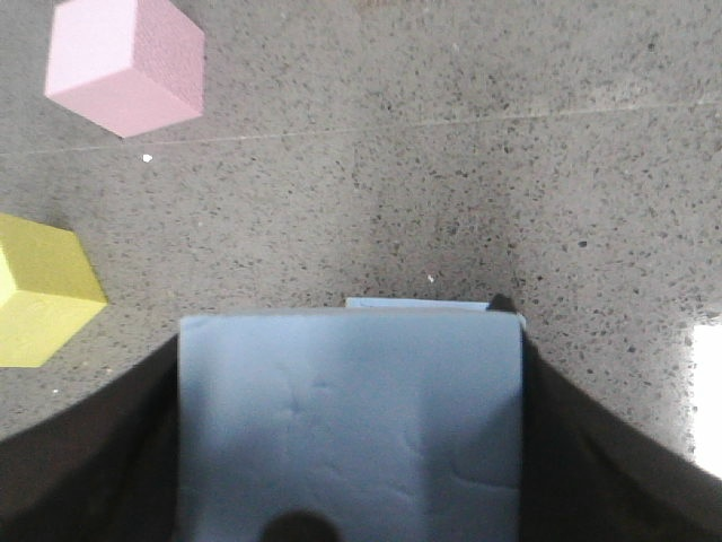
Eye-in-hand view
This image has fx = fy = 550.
<question>Give the depth of the surface at (662,347) relative to the camera. I need it in millimeters.</question>
<answer>220 millimeters.</answer>
<question>Which of these two is further from the camera: the surface at (668,322), the surface at (304,34)?</question>
<answer>The surface at (304,34).</answer>
<question>Who's farther from the camera here, the surface at (68,251) or the surface at (505,331)?</question>
<answer>The surface at (68,251).</answer>
<question>Tell me the distance from the viewpoint to the surface at (234,522). I need it in millimeters.</question>
<answer>91 millimeters.</answer>
<question>what depth is the surface at (362,157) at
I need it in millimeters.</question>
<answer>291 millimeters.</answer>
<question>How far off is the surface at (234,522) from the surface at (68,251)? I need it in millimeters.</question>
<answer>293 millimeters.</answer>
<question>Between the surface at (304,34) and the surface at (662,347), how far is it? I need it in millimeters.</question>
<answer>247 millimeters.</answer>
